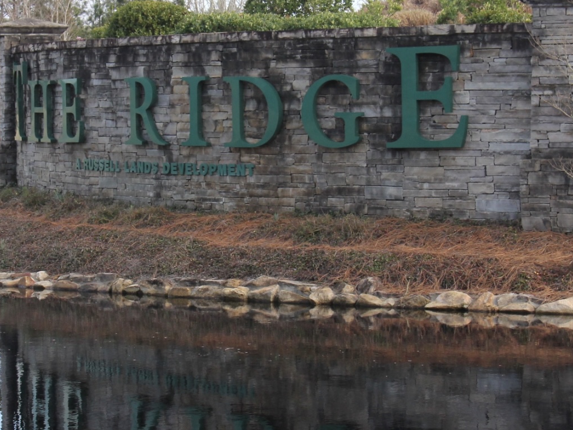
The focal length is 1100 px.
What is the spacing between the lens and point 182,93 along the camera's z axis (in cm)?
1652

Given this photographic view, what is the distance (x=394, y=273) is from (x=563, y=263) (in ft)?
6.47

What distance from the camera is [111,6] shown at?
52.7 m

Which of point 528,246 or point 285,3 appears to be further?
point 285,3

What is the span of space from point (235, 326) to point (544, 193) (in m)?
4.67

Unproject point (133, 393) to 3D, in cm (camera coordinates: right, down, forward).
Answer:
(-127, 149, 919)

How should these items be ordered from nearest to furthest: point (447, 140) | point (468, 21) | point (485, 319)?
point (485, 319) < point (447, 140) < point (468, 21)

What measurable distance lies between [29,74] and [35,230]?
4.01 m

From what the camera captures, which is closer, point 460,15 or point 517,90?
point 517,90

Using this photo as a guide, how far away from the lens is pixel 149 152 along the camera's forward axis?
55.5 ft

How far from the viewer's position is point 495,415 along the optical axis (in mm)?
8454

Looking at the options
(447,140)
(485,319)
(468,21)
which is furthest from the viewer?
(468,21)

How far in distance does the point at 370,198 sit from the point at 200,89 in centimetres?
311

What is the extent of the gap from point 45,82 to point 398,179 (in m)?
6.91

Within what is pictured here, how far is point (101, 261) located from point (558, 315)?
241 inches

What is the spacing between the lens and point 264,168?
15787 millimetres

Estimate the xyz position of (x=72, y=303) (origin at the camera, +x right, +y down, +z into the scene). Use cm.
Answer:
(-263, 110, 1349)

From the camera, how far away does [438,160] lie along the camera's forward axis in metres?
14.8

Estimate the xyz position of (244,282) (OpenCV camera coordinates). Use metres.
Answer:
(-0.53, 0.84, 13.82)

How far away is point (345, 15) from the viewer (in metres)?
18.2

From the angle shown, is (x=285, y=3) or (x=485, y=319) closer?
(x=485, y=319)

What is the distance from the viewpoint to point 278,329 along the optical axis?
11.7m

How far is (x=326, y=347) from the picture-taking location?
35.5ft
